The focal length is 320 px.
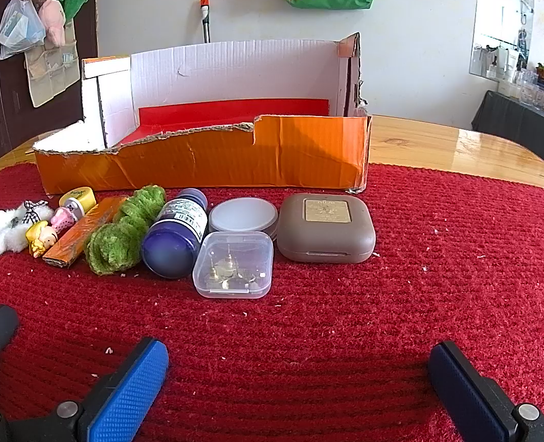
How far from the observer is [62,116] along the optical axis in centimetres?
115.8

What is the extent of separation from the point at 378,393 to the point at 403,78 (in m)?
1.332

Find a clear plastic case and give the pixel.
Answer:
(233, 265)

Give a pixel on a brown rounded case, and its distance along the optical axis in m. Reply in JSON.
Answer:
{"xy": [325, 229], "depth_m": 0.147}

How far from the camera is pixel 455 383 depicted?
0.074 meters

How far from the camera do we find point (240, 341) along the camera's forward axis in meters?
0.113

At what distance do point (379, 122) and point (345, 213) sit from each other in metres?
0.331

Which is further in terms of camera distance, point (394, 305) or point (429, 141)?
point (429, 141)

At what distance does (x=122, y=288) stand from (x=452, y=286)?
0.161 m

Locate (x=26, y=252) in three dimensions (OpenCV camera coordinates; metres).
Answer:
(-0.169, 0.016, 0.167)

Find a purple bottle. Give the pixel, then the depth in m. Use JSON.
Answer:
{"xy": [177, 234], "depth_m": 0.137}

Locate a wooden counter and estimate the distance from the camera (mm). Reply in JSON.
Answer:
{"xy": [479, 142], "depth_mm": 390}

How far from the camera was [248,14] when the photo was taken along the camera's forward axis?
1113 mm

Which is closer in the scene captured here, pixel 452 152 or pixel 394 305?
pixel 394 305

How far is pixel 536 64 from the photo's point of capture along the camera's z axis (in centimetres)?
90.1

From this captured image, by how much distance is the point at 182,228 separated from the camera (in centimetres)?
13.9

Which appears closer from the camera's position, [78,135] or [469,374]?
[469,374]

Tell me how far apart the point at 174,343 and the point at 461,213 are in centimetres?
19.7

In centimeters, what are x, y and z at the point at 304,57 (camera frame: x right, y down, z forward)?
(3.6, -20.1, 34.9)

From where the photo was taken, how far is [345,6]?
0.955m

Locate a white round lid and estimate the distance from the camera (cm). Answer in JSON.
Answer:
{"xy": [244, 216], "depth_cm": 16.9}

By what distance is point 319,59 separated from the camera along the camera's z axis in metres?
0.347
